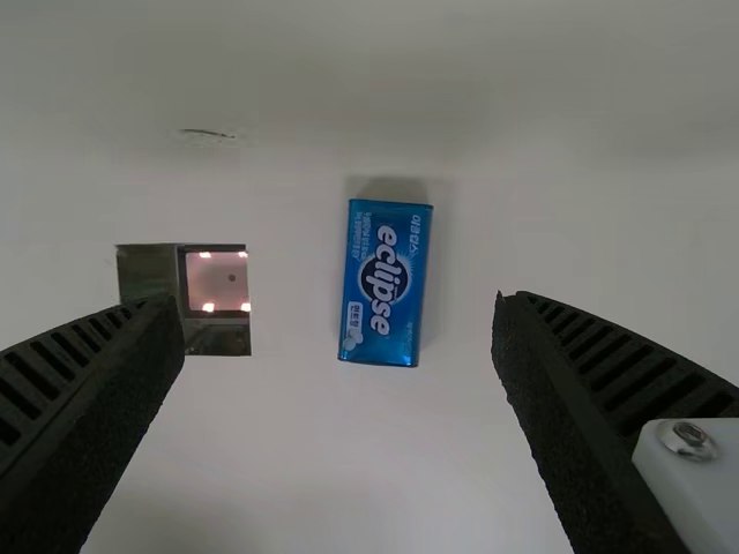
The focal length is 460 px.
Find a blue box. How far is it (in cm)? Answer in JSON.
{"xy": [388, 233], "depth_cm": 20.9}
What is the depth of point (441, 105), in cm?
22.0
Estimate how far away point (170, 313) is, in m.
0.108
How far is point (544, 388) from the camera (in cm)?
8.4
